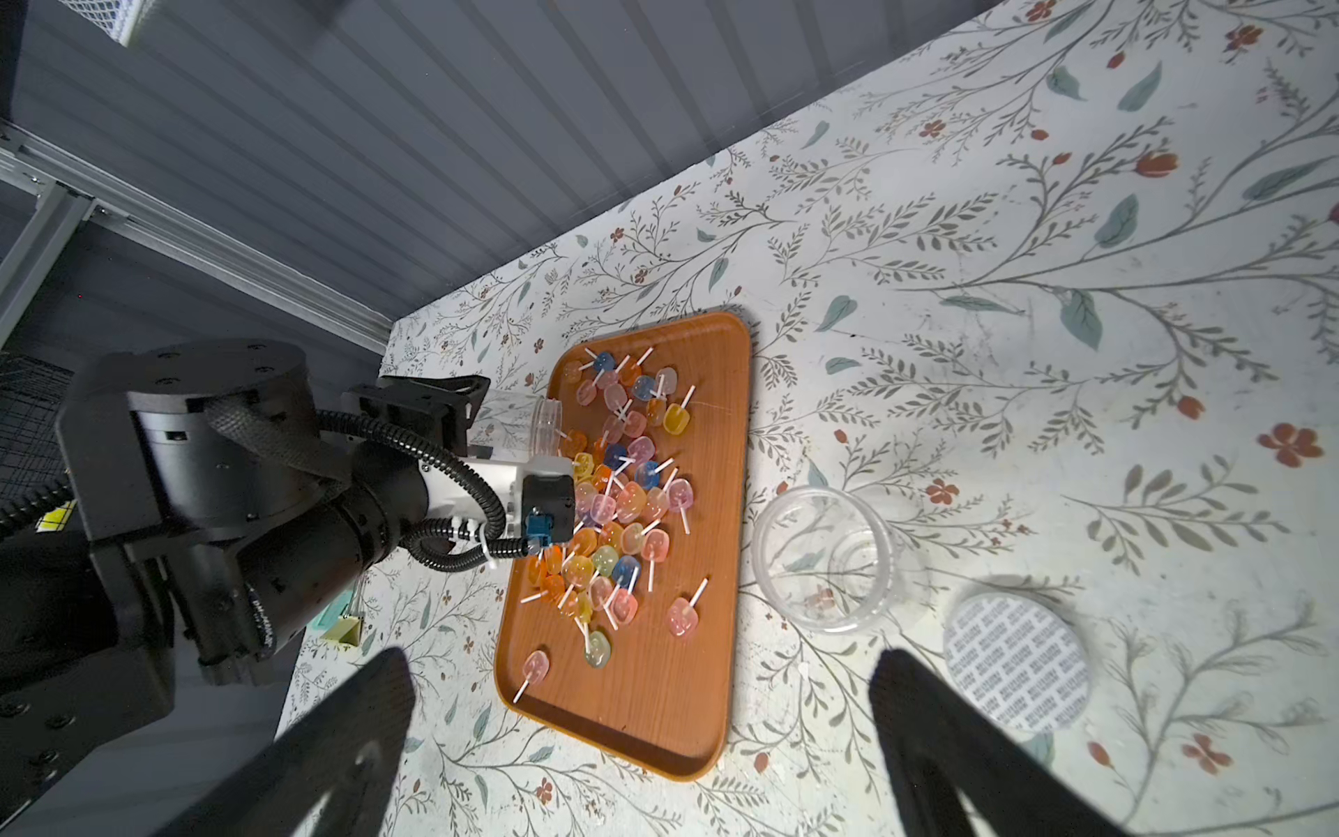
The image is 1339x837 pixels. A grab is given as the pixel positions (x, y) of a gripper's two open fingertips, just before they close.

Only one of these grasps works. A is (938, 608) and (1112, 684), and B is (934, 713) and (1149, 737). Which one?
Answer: A

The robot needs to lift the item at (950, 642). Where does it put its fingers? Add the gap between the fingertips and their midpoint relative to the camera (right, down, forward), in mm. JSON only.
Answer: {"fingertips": [[921, 654], [1121, 656]], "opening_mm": 76, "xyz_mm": [172, 108, 221]}

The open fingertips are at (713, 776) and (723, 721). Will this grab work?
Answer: No

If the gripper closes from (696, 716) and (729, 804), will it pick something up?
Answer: Yes

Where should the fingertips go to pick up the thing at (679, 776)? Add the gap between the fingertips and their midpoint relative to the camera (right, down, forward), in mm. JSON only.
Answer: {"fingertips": [[672, 719], [714, 820]], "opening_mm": 53, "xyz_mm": [27, 205, 289]}

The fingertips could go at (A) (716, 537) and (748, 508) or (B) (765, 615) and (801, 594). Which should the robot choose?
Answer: B

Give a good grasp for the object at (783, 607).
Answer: [[759, 609], [789, 573]]

